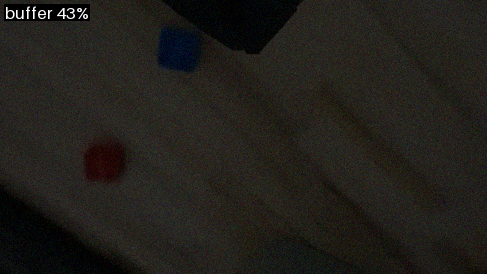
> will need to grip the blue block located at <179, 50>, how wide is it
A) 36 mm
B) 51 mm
A
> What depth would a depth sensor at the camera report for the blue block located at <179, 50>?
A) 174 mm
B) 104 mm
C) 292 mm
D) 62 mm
C
